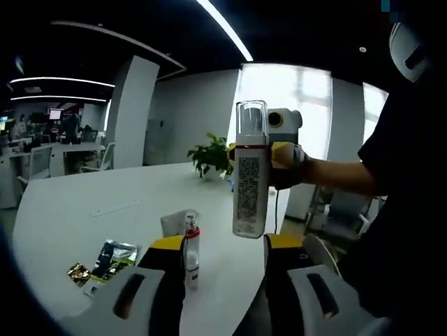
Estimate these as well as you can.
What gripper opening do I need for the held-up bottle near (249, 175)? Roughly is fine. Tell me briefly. For the held-up bottle near (249, 175), the width is 3 centimetres.
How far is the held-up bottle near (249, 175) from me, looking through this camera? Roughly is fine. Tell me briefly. From the lens, the held-up bottle near (249, 175) is about 12 centimetres away.
